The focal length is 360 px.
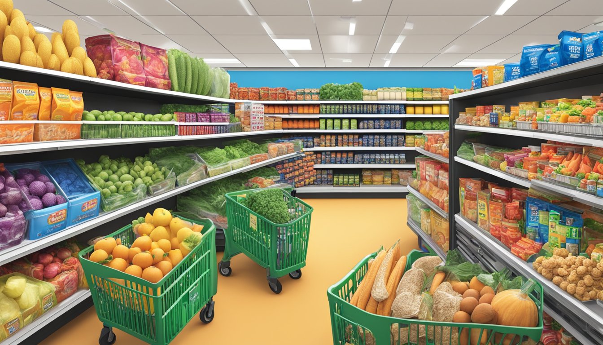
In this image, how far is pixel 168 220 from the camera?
259cm

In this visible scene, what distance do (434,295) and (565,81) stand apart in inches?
77.6

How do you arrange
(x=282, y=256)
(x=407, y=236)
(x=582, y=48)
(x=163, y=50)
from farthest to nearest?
(x=407, y=236)
(x=163, y=50)
(x=282, y=256)
(x=582, y=48)

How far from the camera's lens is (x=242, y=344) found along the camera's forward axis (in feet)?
8.12

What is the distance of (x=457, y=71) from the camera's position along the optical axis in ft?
32.7

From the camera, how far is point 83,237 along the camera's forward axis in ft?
10.4

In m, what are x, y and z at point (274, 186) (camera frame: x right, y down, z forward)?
(-0.38, 0.20, 5.17)

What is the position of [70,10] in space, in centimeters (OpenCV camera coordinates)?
(-351, -246, 548)

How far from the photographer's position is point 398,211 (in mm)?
6285

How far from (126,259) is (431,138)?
342 cm

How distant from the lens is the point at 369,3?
16.5ft

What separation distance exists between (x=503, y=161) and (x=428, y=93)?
5314 mm

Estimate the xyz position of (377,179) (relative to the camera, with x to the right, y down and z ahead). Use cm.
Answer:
(164, 14, 774)

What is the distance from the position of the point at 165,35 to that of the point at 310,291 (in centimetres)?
582

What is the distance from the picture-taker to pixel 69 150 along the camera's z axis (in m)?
3.18

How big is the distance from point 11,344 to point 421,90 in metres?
7.58

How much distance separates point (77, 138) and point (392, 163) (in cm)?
624

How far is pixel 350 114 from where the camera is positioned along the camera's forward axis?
7551mm

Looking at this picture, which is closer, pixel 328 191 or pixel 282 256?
pixel 282 256

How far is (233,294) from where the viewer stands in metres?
3.22

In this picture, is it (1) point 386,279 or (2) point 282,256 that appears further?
(2) point 282,256

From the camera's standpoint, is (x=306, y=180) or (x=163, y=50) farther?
(x=306, y=180)

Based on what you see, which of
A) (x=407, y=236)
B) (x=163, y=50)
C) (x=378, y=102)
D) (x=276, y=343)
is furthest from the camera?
(x=378, y=102)
